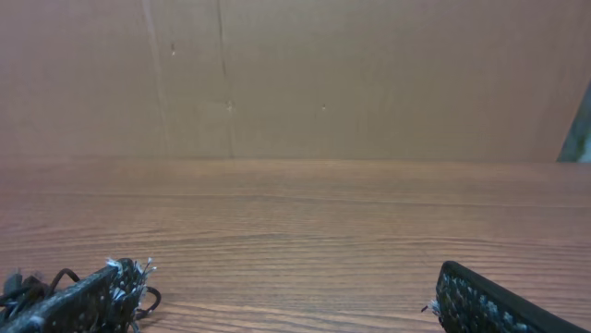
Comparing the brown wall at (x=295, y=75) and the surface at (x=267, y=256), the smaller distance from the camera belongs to the surface at (x=267, y=256).
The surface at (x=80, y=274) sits 0.349 m from the camera.
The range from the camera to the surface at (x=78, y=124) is 0.650 m.
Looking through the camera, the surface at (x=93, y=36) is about 0.570 m away.
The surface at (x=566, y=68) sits 0.514 m from the camera.
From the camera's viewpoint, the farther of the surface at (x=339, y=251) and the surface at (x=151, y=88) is the surface at (x=151, y=88).
